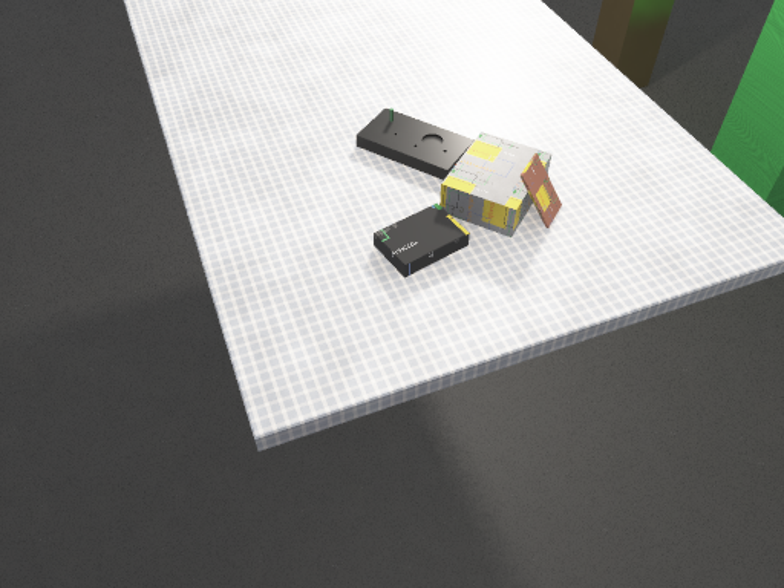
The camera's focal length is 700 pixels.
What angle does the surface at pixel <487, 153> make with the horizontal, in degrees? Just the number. 0
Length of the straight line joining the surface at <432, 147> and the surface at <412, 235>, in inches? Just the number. 7.4
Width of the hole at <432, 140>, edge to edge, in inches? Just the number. 1.2
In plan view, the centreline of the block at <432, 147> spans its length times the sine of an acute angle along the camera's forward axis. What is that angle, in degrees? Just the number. 32
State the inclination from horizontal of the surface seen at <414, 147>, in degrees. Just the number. 0
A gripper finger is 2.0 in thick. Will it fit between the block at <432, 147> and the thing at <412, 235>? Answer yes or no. Yes
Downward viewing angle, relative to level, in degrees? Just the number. 49
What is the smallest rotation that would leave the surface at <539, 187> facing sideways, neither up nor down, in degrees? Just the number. 34
